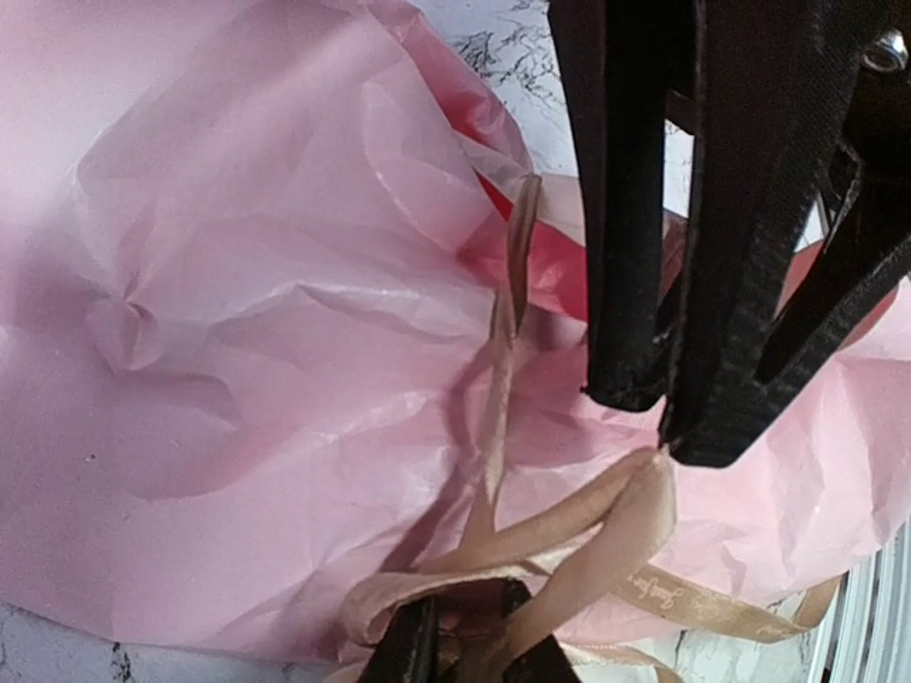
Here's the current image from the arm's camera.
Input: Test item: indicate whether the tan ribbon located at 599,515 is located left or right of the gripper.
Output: right
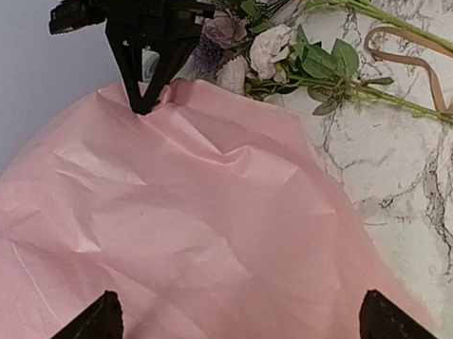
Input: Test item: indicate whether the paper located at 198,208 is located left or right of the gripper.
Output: left
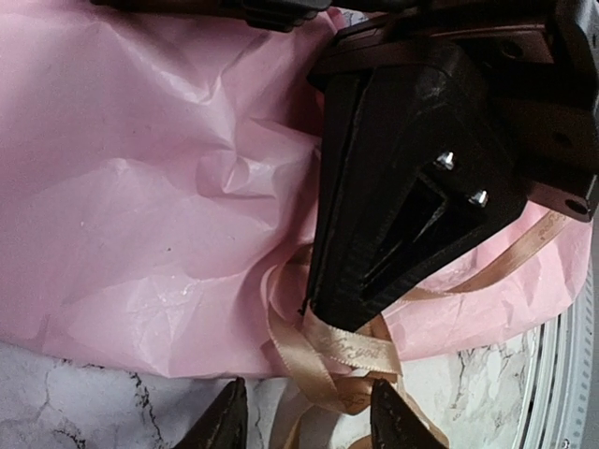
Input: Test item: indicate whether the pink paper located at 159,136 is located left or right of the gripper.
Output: left
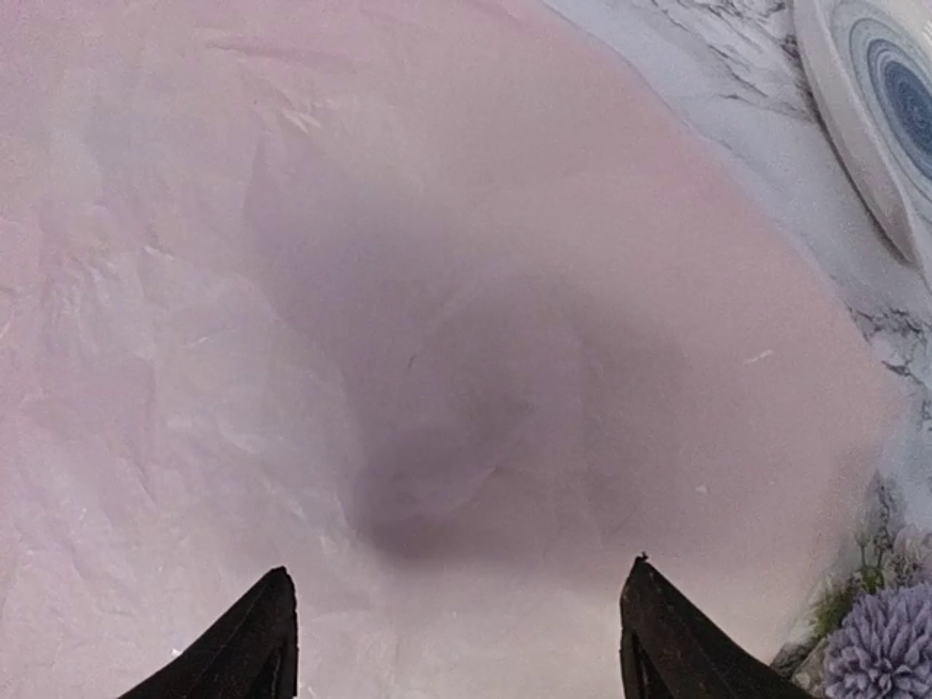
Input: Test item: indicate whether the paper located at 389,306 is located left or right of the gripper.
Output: left
